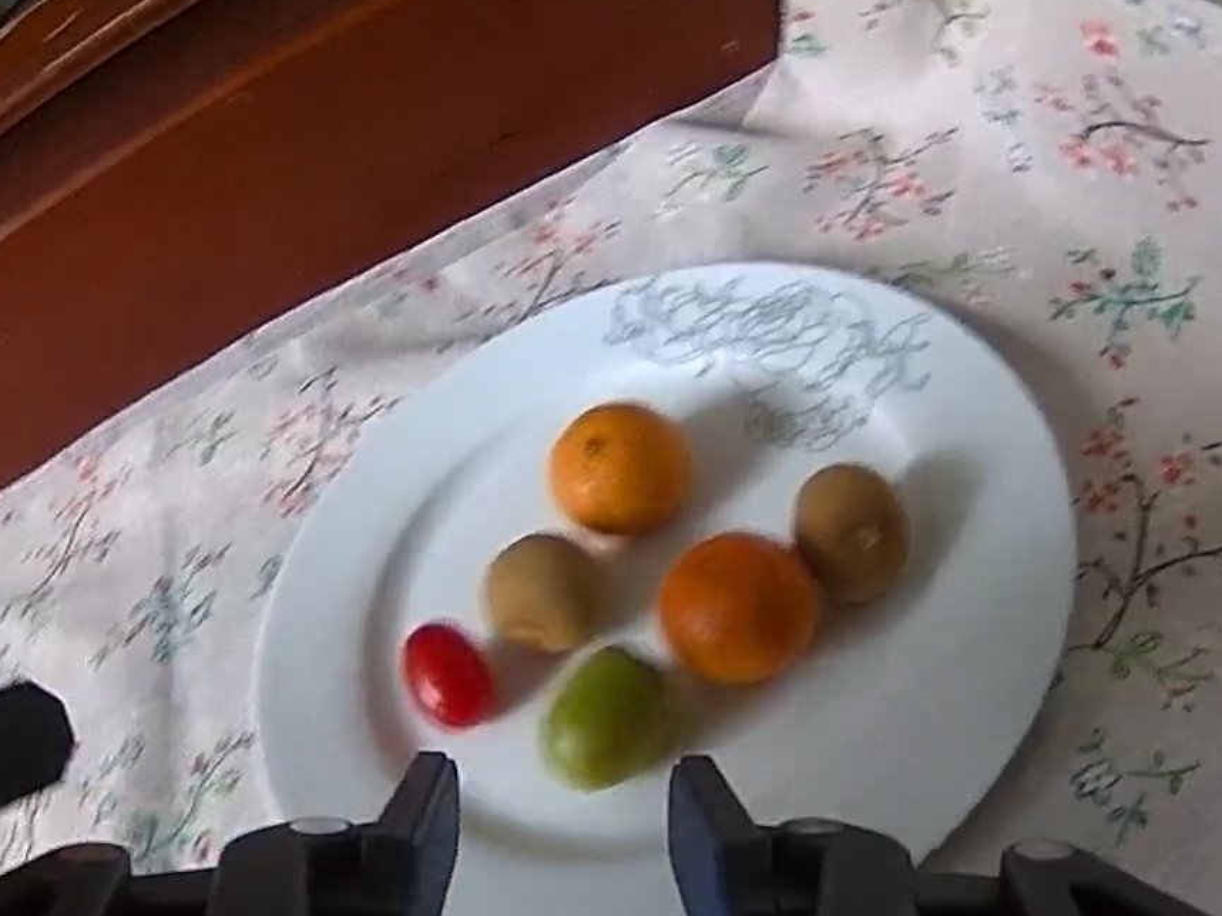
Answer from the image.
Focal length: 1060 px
If this image were shown on a transparent display and viewed from its front, is the red cherry tomato at (452,681) to the left or right of the dull brown kiwi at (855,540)? Return JSON. -> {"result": "left"}
If this image were shown on a transparent display and viewed from its front, is the red cherry tomato at (452,681) to the right or left of the dull brown kiwi? Return JSON. -> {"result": "left"}
Scrolling through this picture from its upper end, which of the dull brown kiwi or the red cherry tomato at (452,681) do you come across first? Return JSON. -> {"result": "the dull brown kiwi"}
If you crop this photo a little at a time from the bottom edge, which of the red cherry tomato at (452,681) or the dull brown kiwi gets cut off first? Return JSON. -> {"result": "the red cherry tomato"}
